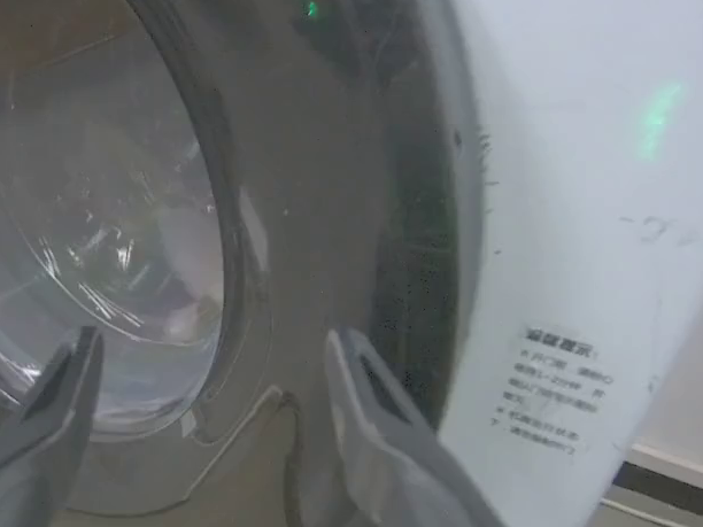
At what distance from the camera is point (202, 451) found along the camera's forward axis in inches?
9.69

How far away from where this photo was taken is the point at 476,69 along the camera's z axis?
189mm

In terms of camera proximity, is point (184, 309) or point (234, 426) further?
point (184, 309)

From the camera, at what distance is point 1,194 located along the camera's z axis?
0.349 meters

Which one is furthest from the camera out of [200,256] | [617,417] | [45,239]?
[45,239]

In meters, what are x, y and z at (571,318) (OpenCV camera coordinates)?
(0.069, 0.019, 0.205)

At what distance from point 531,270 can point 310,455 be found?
0.327 feet

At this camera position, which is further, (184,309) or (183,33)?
(184,309)

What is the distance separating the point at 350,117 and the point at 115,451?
229mm

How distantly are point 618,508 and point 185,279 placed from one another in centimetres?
72.9

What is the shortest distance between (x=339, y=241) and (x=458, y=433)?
0.104 metres

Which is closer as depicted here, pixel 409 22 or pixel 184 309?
pixel 409 22

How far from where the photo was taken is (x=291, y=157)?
7.13 inches

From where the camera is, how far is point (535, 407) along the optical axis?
221 mm

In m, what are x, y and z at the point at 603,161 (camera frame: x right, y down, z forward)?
(0.070, -0.028, 0.186)

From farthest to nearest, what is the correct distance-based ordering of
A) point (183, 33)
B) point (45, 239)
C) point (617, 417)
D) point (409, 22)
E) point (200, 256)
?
point (45, 239)
point (200, 256)
point (617, 417)
point (183, 33)
point (409, 22)

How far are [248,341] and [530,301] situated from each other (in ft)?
0.322

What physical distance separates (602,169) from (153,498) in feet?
0.786

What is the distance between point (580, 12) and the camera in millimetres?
175

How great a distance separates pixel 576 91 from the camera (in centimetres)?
18.2

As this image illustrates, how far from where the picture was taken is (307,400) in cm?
20.4

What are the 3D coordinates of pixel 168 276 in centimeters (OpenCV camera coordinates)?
(-10.5, 0.7, 31.4)

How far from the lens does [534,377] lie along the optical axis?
217 millimetres
